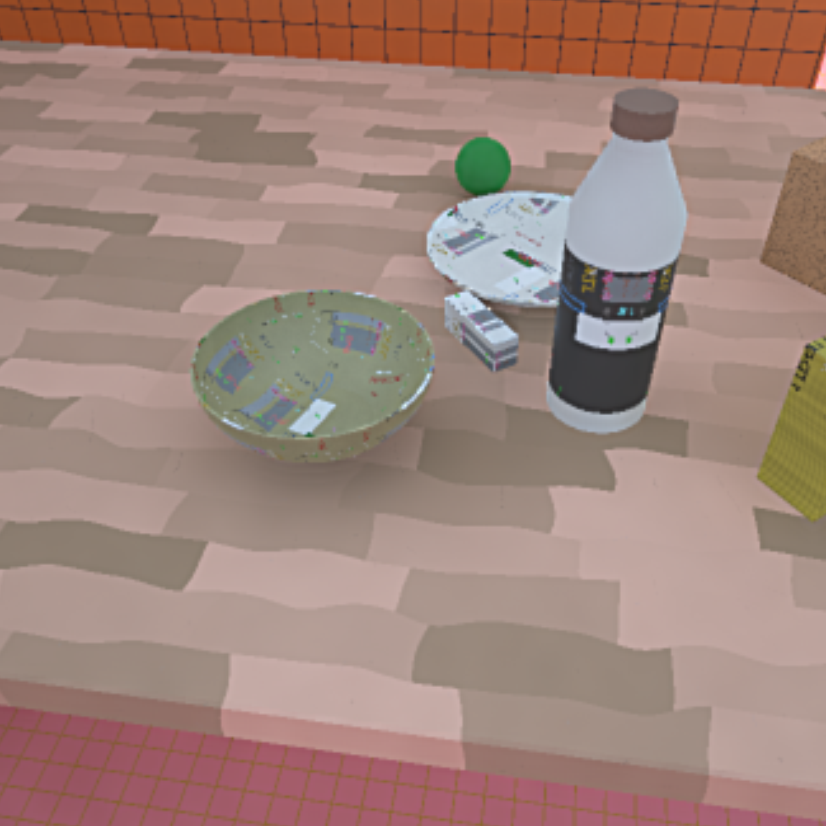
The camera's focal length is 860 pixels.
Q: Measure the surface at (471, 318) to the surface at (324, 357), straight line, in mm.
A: 97
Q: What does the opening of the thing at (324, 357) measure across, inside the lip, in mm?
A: 129
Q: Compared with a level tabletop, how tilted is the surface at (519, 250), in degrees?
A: 0
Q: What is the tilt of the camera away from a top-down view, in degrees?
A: 49
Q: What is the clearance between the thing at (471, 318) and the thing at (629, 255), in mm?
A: 28
